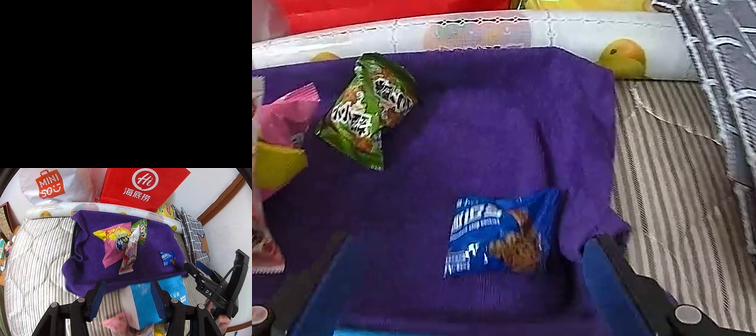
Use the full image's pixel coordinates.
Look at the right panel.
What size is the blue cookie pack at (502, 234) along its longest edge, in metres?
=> Approx. 0.059 metres.
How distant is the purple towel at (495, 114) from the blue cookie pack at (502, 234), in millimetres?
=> Approx. 105 millimetres.
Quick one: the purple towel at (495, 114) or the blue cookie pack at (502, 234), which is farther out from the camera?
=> The purple towel.
